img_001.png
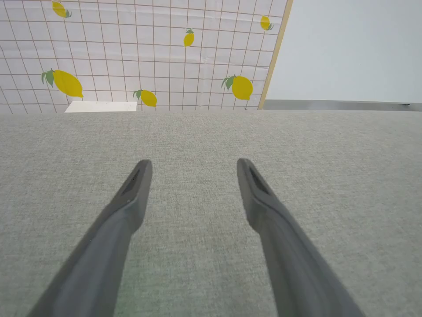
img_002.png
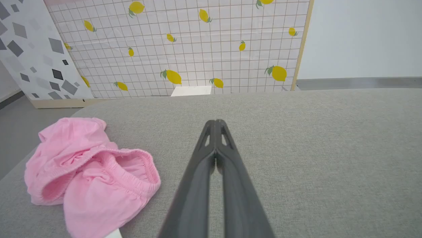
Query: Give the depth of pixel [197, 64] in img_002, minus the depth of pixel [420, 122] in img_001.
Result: 52.7 centimeters
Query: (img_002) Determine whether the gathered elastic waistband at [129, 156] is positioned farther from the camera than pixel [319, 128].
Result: no
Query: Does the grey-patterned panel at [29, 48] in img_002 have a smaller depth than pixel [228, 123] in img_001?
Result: no
